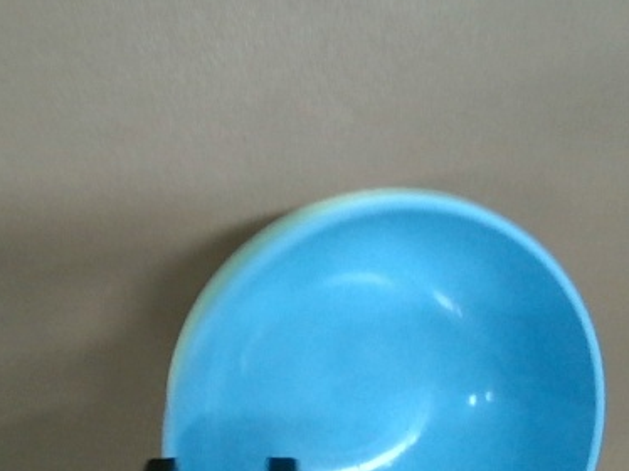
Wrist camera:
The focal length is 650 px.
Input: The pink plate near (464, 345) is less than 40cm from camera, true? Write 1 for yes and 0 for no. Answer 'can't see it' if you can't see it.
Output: can't see it
Input: Does the photo show a blue bowl? Write 1 for yes and 0 for no.
Output: 1
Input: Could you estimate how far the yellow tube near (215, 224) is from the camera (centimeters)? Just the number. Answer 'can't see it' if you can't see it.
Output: can't see it
